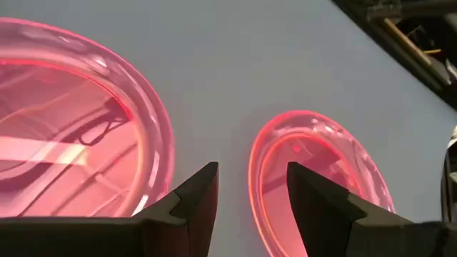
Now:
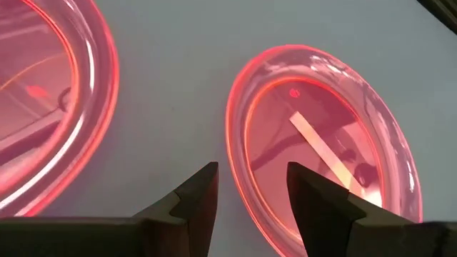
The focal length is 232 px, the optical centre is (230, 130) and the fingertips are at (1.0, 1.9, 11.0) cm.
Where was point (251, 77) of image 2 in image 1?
[267, 135]
